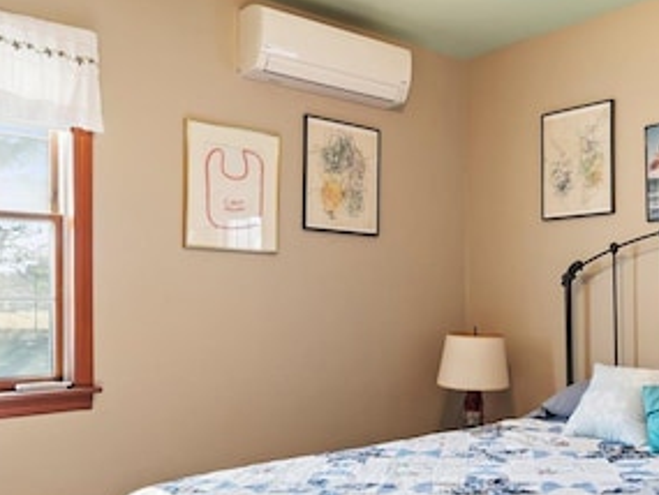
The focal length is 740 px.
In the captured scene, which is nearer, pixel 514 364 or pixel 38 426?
pixel 38 426

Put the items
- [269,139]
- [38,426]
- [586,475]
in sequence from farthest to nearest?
[269,139] → [38,426] → [586,475]

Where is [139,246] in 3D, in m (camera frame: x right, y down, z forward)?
(-0.75, 0.00, 3.26)

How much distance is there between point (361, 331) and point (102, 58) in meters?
1.68

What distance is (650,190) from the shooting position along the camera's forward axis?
323 cm

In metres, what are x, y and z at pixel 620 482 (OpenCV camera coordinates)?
(0.86, 0.70, 2.05)

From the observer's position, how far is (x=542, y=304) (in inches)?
148

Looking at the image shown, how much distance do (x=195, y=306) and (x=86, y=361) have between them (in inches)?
19.1

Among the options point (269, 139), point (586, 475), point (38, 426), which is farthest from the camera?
point (269, 139)

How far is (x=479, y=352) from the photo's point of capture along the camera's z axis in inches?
142

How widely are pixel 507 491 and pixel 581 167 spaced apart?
2039 millimetres

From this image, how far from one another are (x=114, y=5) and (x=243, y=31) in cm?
53

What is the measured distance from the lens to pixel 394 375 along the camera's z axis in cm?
393

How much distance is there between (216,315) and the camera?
341cm

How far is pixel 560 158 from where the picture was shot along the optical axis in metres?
3.68

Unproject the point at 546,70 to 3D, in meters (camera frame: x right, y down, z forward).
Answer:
(1.14, -0.93, 3.81)

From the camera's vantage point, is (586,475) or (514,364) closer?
(586,475)

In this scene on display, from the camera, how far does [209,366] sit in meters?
3.38

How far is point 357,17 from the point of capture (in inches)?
147

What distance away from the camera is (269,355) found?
355 centimetres

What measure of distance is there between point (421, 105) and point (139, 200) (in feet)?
5.38

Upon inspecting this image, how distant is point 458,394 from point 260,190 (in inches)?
64.5
